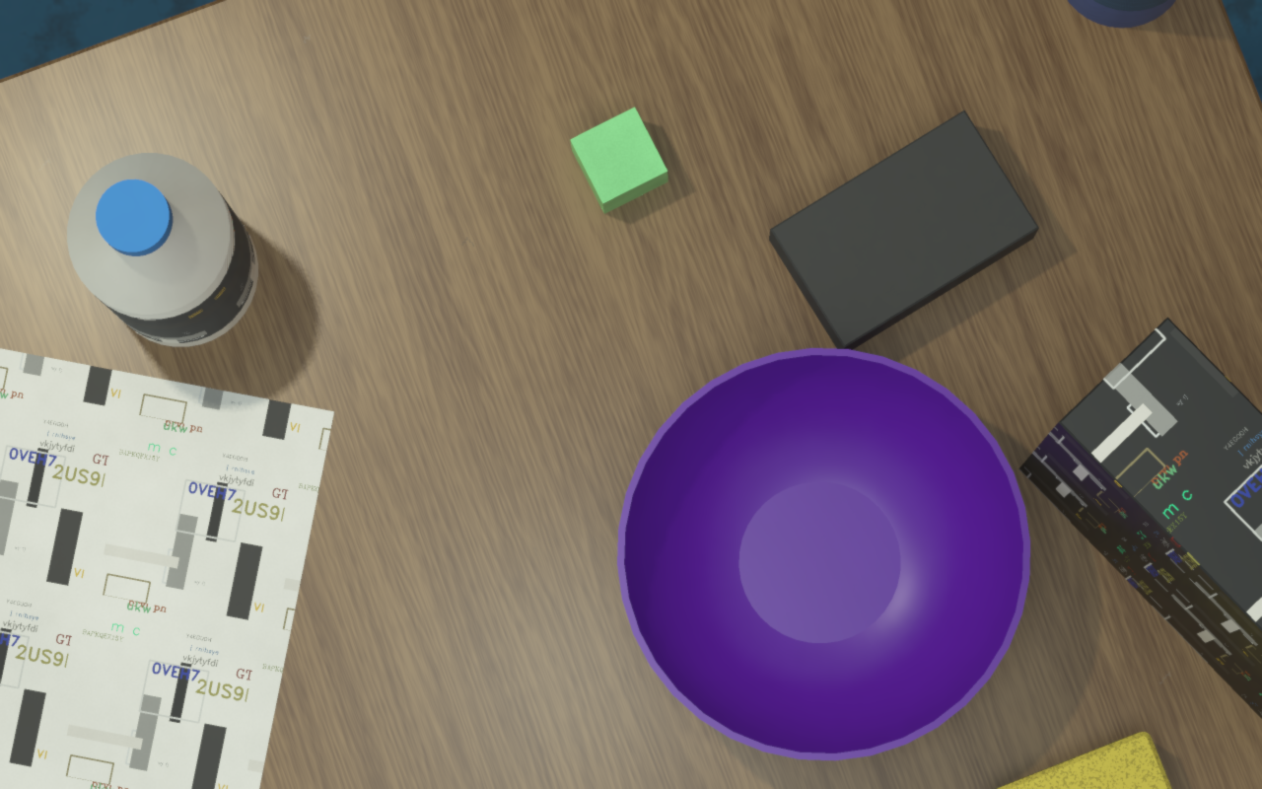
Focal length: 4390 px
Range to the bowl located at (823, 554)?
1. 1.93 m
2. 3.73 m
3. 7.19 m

1

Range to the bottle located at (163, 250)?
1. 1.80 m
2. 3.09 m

1

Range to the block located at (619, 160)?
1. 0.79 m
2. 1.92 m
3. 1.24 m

2

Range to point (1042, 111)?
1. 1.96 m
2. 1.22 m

1

